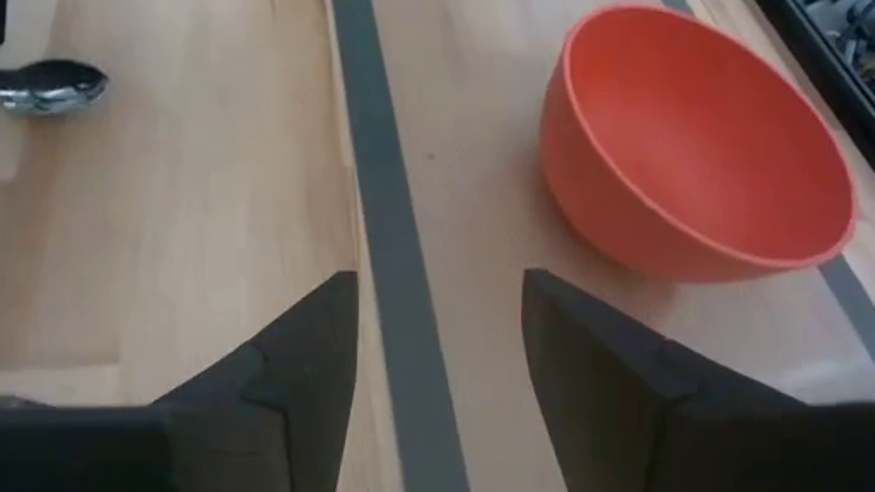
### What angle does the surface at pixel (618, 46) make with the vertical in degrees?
Approximately 19°

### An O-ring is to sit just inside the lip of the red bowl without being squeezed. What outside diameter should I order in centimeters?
Approximately 14.1 centimetres

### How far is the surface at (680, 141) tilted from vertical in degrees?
Approximately 38°

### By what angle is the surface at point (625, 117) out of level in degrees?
Approximately 46°

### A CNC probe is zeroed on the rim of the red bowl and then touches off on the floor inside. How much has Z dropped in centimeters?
Approximately 6.8 centimetres

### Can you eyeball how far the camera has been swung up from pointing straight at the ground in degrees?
Approximately 34°

